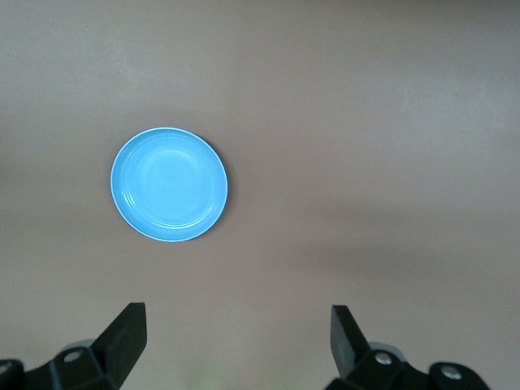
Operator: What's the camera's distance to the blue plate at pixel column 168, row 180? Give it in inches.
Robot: Roughly 21.7 inches from the viewpoint.
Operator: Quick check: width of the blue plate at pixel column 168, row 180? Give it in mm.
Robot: About 197 millimeters.
